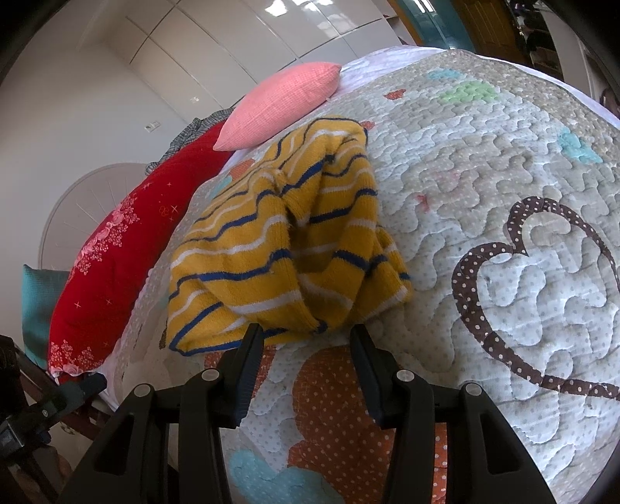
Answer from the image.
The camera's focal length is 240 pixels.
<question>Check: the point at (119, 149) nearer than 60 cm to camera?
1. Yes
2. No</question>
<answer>2.</answer>
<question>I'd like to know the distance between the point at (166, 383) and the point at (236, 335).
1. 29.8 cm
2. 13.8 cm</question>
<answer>2.</answer>
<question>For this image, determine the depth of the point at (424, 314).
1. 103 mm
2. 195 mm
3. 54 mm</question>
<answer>1.</answer>
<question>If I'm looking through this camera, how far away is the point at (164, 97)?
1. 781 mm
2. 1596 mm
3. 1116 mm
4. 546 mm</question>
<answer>2.</answer>
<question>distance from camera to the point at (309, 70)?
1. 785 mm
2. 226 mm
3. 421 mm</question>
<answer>3.</answer>
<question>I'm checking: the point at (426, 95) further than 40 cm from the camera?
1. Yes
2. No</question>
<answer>2.</answer>
